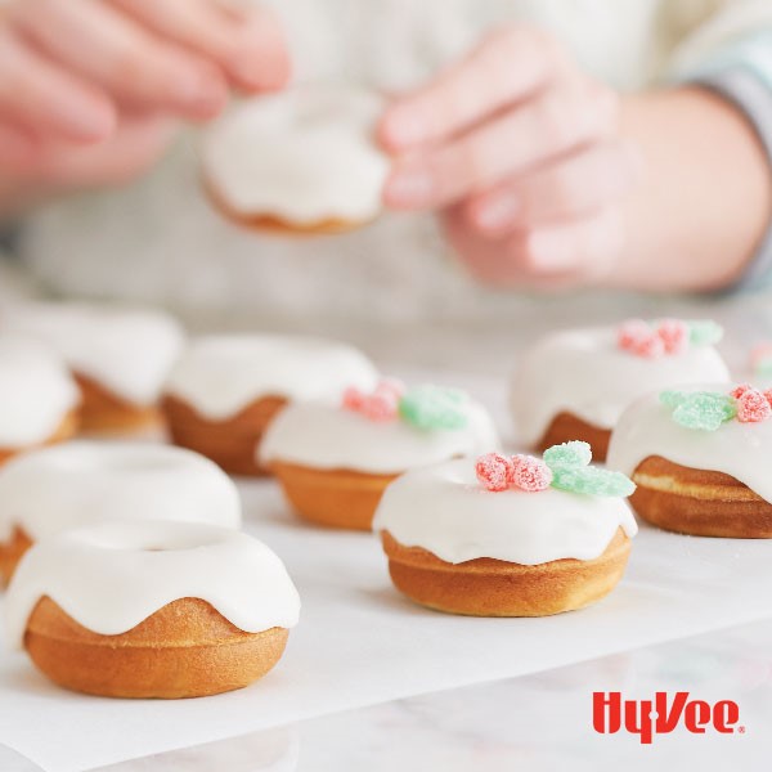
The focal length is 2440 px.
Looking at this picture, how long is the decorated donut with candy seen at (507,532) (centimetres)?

The longest visible dimension of the decorated donut with candy seen at (507,532) is 6 centimeters.

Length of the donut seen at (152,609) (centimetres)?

The estimated length of the donut seen at (152,609) is 7 centimeters.

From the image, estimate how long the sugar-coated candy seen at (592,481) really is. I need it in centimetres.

The actual length of the sugar-coated candy seen at (592,481) is close to 2 centimeters.

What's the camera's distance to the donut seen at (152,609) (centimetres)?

Seen from the camera, the donut seen at (152,609) lies at a depth of 54 centimeters.

